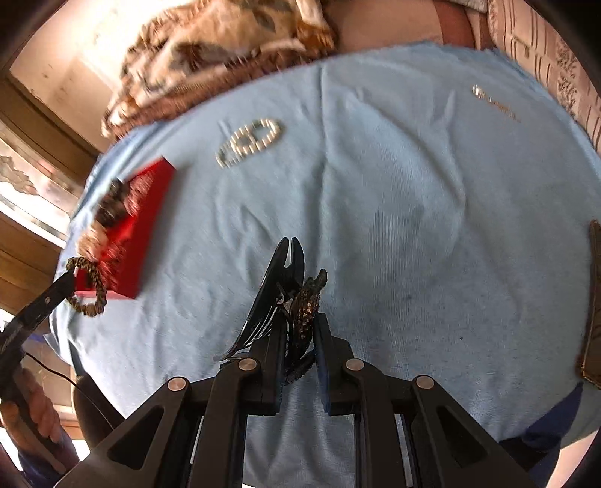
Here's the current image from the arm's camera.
the point at [400, 197] z-depth - 17.9 centimetres
the point at [288, 116] z-depth - 27.9 centimetres
the point at [441, 334] z-depth - 12.9 centimetres
the point at [355, 124] z-depth - 23.1 centimetres
the point at [377, 333] z-depth - 14.6 centimetres
the point at [281, 276] z-depth - 11.9 centimetres
